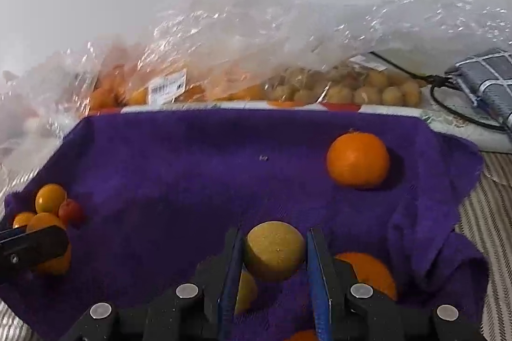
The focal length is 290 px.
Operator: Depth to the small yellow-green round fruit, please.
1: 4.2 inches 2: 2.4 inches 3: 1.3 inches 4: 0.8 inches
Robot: 1
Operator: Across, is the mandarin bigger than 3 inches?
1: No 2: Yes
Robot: 1
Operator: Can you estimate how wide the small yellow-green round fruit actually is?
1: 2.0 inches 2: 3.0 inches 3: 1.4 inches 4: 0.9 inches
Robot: 4
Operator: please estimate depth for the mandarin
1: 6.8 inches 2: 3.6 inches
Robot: 1
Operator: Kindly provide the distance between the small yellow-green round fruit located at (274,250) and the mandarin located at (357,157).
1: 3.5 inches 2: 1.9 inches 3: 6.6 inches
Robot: 1
